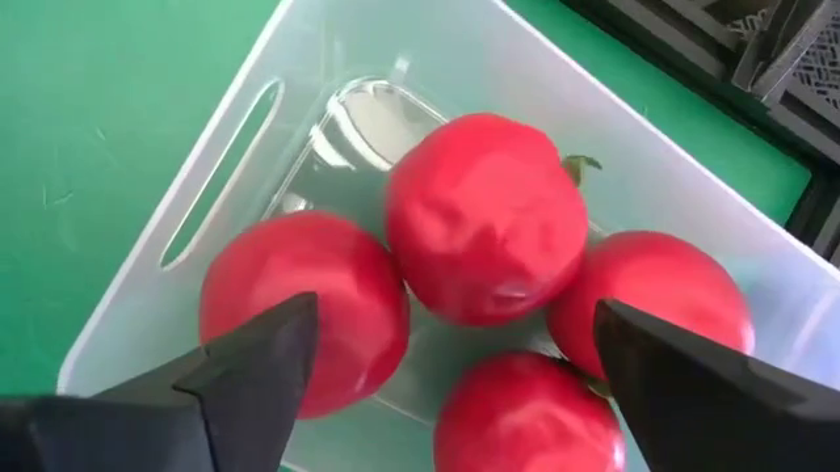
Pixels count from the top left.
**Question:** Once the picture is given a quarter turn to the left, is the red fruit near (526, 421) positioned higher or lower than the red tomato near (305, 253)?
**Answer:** higher

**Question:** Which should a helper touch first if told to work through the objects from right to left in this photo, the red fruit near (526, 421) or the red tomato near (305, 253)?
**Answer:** the red fruit

